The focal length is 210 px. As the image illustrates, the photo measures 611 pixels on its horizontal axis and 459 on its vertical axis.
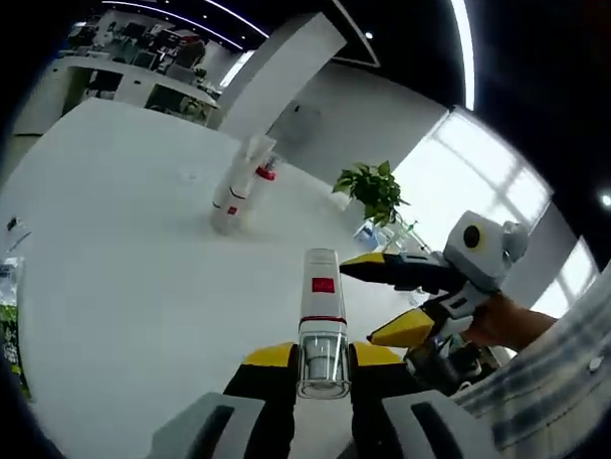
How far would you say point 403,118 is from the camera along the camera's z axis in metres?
2.32

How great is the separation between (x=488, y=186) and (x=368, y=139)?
65.31 inches

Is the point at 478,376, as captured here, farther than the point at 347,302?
Yes

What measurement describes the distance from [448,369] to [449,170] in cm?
208.7

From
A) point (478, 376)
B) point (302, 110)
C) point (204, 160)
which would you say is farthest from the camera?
point (302, 110)

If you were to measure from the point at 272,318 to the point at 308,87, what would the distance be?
3.95 m

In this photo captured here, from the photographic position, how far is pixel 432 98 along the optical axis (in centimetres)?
209.3

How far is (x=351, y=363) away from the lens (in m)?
0.08

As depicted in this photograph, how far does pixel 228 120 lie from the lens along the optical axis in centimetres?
232.2

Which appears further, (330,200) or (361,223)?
(330,200)

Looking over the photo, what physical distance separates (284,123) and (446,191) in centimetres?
274.9

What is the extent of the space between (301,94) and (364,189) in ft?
10.31

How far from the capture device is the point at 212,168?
0.57 m

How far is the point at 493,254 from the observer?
139 millimetres

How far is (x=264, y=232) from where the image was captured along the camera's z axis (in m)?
0.48

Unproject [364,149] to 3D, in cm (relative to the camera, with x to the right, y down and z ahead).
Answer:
(76.0, -107.1, 260.3)

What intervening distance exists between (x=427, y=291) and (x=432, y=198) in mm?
2349

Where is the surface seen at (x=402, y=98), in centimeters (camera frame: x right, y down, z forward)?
(130.3, -187.2, 233.0)

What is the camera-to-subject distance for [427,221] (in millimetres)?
2126

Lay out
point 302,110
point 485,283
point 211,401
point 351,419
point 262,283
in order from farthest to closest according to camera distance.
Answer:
1. point 302,110
2. point 262,283
3. point 351,419
4. point 485,283
5. point 211,401

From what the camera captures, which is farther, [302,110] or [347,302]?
[302,110]

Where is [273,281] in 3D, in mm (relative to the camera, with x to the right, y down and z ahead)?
(-56, 90, 363)

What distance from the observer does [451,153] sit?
1987 mm
